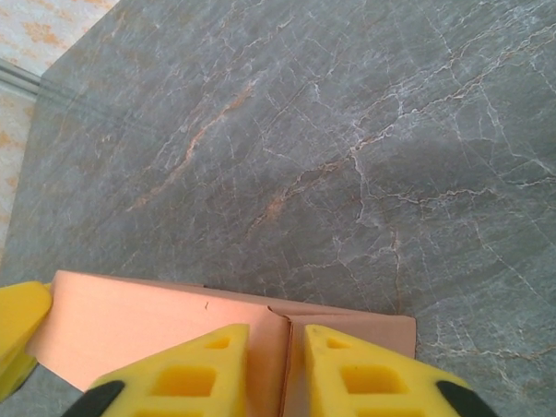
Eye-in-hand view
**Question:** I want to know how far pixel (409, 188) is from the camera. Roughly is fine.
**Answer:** Estimated at 18 centimeters.

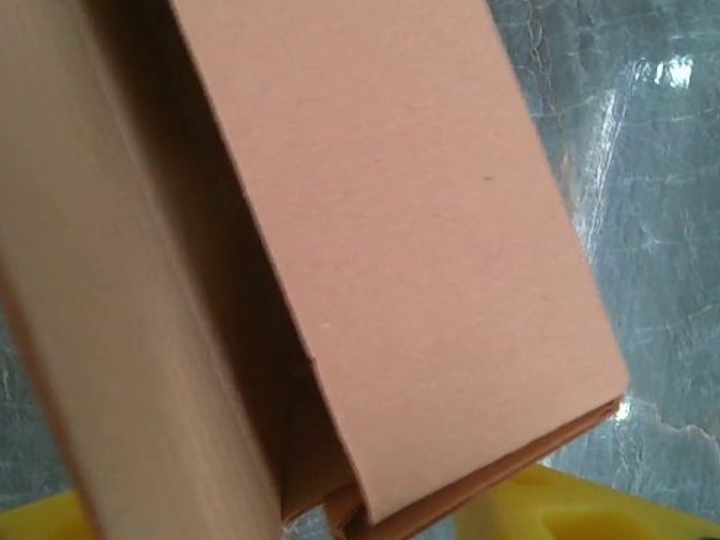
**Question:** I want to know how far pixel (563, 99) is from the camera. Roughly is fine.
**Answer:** Estimated at 18 centimeters.

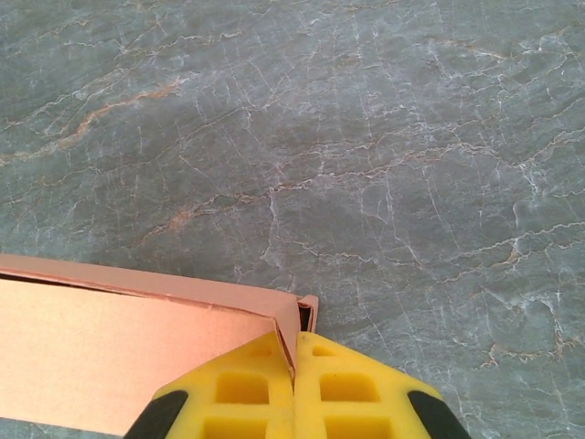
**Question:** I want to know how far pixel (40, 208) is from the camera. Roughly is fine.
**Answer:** Estimated at 25 centimeters.

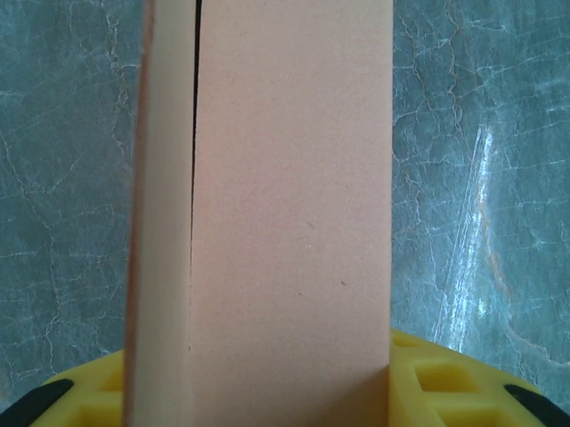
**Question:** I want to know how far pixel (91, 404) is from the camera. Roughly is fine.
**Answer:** Estimated at 6 centimeters.

